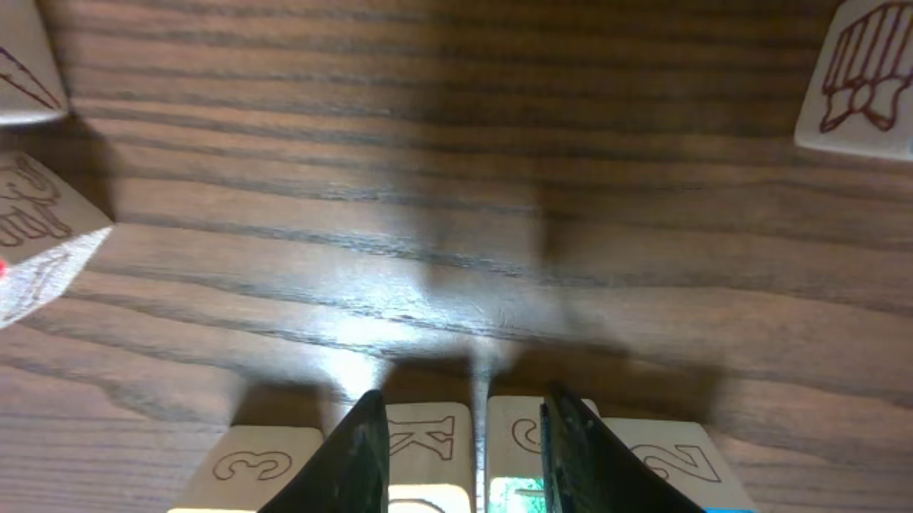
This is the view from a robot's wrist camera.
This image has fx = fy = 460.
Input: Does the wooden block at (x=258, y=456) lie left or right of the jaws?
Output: Left
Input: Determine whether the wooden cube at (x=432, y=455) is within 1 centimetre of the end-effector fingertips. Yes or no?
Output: No
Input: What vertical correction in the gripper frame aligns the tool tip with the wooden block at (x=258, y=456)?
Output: Down 3.2 centimetres
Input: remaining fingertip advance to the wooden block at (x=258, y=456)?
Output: 1.9 centimetres
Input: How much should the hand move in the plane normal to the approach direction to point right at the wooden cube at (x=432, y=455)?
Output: Left 0.5 centimetres, down 2.1 centimetres
